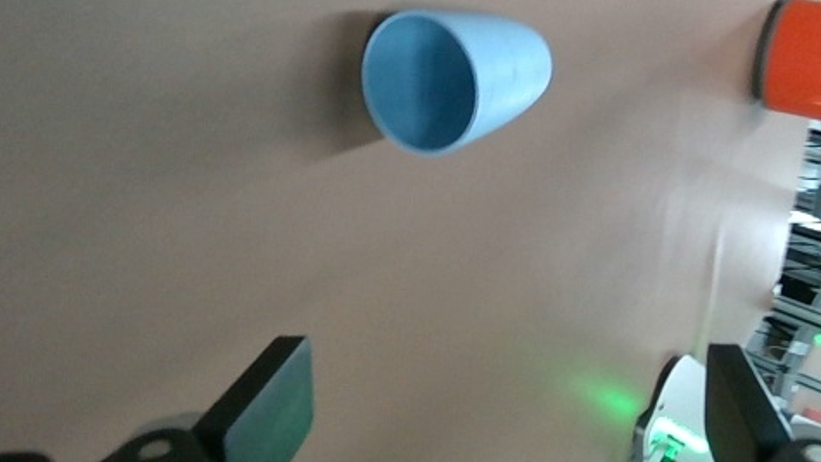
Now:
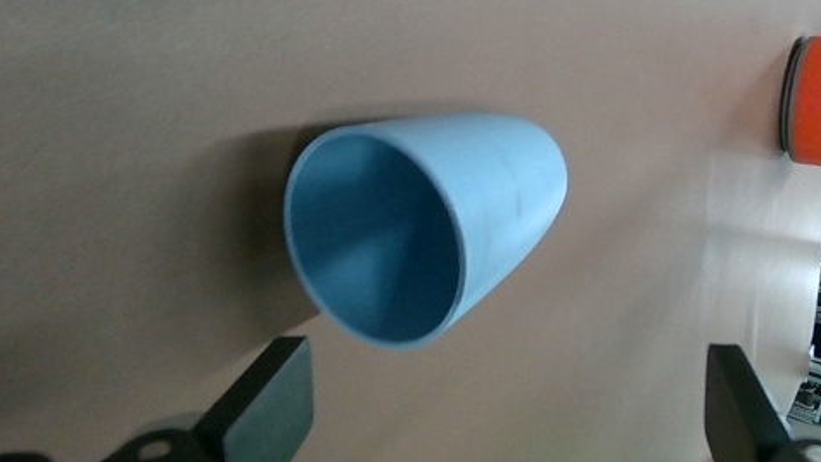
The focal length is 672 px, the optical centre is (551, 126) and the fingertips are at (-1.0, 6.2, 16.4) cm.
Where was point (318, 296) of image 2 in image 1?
[378, 116]
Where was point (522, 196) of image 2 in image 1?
[518, 74]
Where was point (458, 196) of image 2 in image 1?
[479, 63]
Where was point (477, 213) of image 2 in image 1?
[489, 78]
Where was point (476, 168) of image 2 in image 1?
[491, 49]
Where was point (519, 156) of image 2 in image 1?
[519, 47]
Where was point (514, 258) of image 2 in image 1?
[509, 114]
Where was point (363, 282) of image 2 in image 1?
[409, 113]
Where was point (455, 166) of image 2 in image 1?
[478, 44]
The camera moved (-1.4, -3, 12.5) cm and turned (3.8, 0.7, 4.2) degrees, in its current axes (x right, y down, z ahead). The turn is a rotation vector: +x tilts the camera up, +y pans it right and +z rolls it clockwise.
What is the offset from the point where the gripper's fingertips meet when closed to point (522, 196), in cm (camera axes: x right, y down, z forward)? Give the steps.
In image 1: (518, 74)
Lens distortion: small
Corrected for the turn = (518, 74) rotated by (-3.8, -0.7, -4.2) degrees = (508, 121)
Disparity in y = 121 - 196 = -75 px
Pixels from centre = 121 - 126 = -5 px
Depth = (focal length * move down - pixels from centre * move ahead) / disparity = (672 * (-3) - (-5) * 12.5) / (-75) = (-2016 - (-62.5)) / (-75) = -1953.5 / (-75) = 26.0 cm
Right of the camera = (x - centre x) * depth / focal length = (522 - 551) * 26.0 / 672 = -1.1 cm
Down from the camera = (y - centre y) * depth / focal length = (196 - 126) * 26.0 / 672 = 2.7 cm
Offset = (right, down, depth) - fingertips = (-1.1, 2.7, 26.0) - (-1.0, 6.2, 16.4) = (-0.1, -3.5, 9.6) cm
Is that point where the fingertips would close? no
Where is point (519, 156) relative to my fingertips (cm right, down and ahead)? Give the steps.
In image 1: (519, 47)
Lens distortion: small
Corrected for the turn = (519, 47) rotated by (-3.8, -0.7, -4.2) degrees = (507, 95)
Disparity in y = 95 - 156 = -61 px
Pixels from centre = 95 - 126 = -31 px
Depth = (focal length * move down - pixels from centre * move ahead) / disparity = (672 * (-3) - (-31) * 12.5) / (-61) = (-2016 - (-387.5)) / (-61) = -1628.5 / (-61) = 26.7 cm
Right of the camera = (x - centre x) * depth / focal length = (519 - 551) * 26.7 / 672 = -1.3 cm
Down from the camera = (y - centre y) * depth / focal length = (156 - 126) * 26.7 / 672 = 1.2 cm
Offset = (right, down, depth) - fingertips = (-1.3, 1.2, 26.7) - (-1.0, 6.2, 16.4) = (-0.3, -5.0, 10.3) cm
Is that point where the fingertips would close? no
